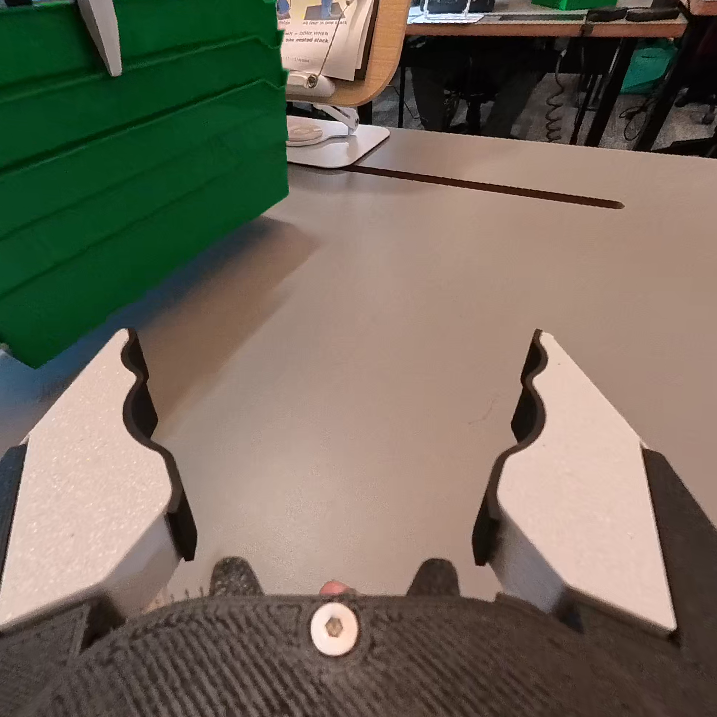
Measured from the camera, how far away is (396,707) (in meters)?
0.04

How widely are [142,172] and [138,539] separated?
24.9 cm

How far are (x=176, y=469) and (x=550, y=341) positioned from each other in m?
0.10

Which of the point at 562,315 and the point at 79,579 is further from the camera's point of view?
the point at 562,315

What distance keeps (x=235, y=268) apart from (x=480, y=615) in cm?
34.1

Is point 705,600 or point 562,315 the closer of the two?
point 705,600

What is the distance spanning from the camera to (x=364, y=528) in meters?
0.19

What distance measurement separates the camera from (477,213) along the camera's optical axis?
1.364ft

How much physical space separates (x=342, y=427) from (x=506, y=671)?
188 millimetres

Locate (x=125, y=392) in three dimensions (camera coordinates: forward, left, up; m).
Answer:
(0.090, 0.055, -0.008)

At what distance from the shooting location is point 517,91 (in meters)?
1.55

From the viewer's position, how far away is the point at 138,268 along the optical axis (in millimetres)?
264

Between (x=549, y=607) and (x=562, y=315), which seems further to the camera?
(x=562, y=315)

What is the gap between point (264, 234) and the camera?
15.32 inches

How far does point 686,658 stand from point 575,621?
12 millimetres

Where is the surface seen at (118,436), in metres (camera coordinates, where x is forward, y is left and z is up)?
(0.079, 0.050, -0.016)

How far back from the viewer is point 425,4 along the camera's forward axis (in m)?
1.47

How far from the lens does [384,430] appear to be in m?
0.23

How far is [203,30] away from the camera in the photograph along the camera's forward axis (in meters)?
0.24

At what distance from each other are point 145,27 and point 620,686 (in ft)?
1.03

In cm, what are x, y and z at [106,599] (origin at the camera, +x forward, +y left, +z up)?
(5.7, 3.7, -3.5)
